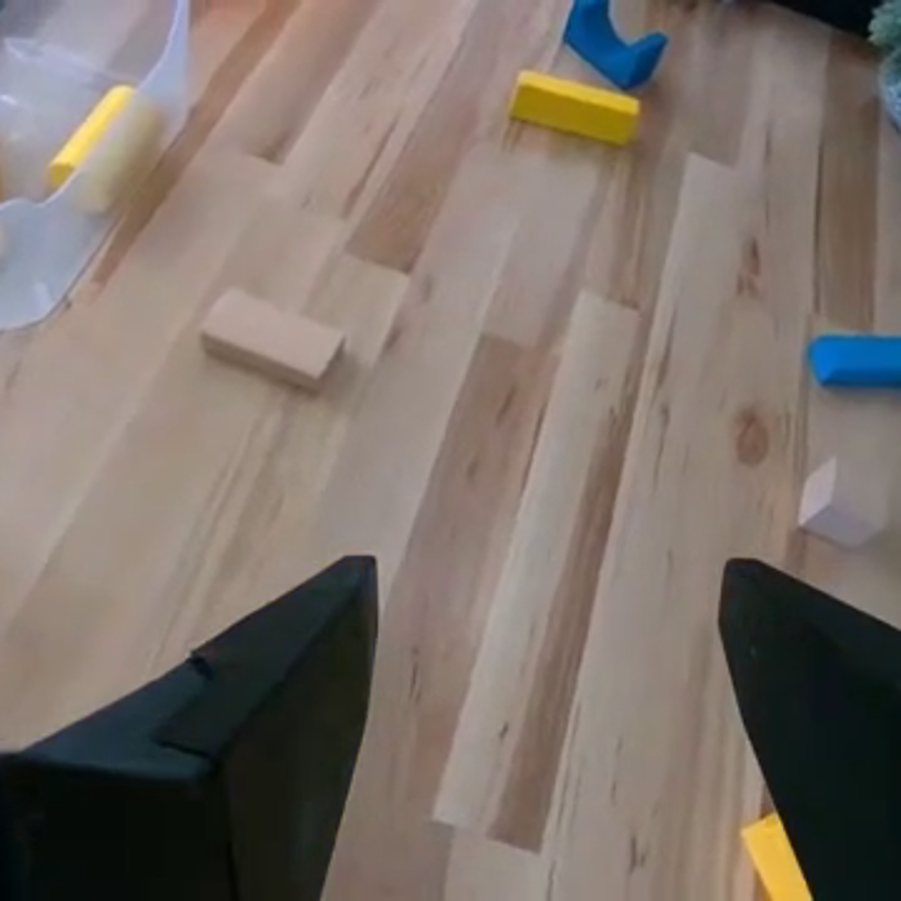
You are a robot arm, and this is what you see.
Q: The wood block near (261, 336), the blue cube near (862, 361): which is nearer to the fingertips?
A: The wood block
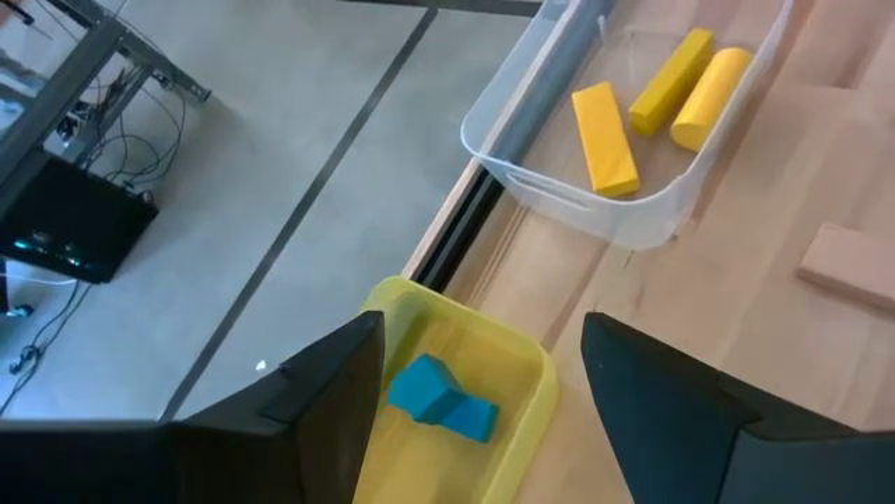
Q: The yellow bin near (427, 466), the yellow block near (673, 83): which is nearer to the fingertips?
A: The yellow bin
